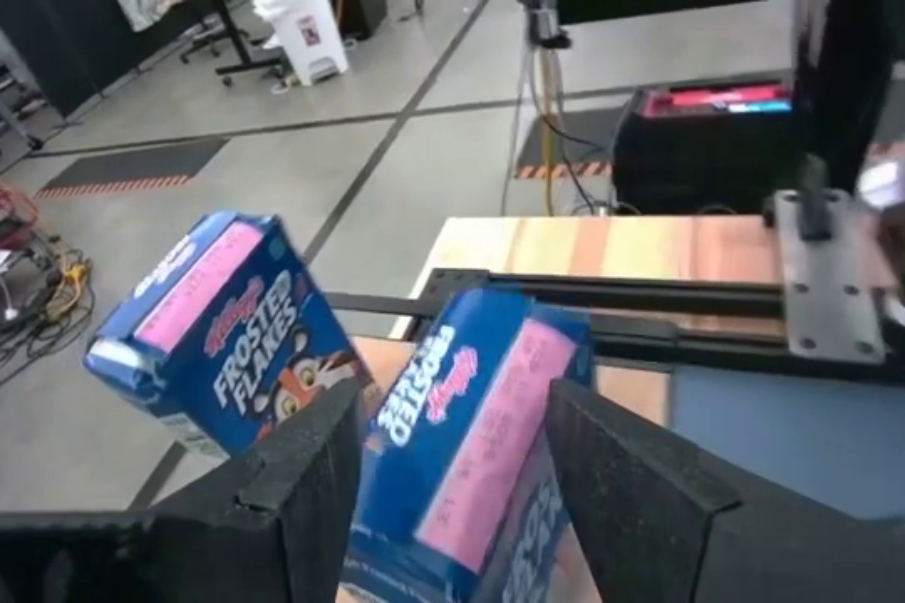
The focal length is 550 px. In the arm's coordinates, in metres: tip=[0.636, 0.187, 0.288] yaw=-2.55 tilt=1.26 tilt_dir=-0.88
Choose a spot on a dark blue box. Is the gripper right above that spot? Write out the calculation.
Dark blue box: at (478, 438)
Going straight down, the gripper lands at: (459, 408)
Gap right in the picture ≈ 0.003 m
Gap up in the picture ≈ -0.006 m
Picture right, in the arm's axes = (cos(yaw), sin(yaw)) = (cos(-2.55), sin(-2.55)) = (-0.830, -0.558)
Picture up, in the arm's axes = (-sin(yaw), cos(yaw)) = (0.558, -0.830)
Move = gap right · picture right + gap up · picture up = 0.003 · (-0.830, -0.558) + (-0.006) · (0.558, -0.830) = (-0.006, 0.003) m
New position = tip + move = (0.636, 0.187) + (-0.006, 0.003) = (0.630, 0.190) m
Distance to move = √((-0.006)² + 0.003²) = 0.007 m
Lined up (within 0.02 m)? 0.007 < 0.02, so yes
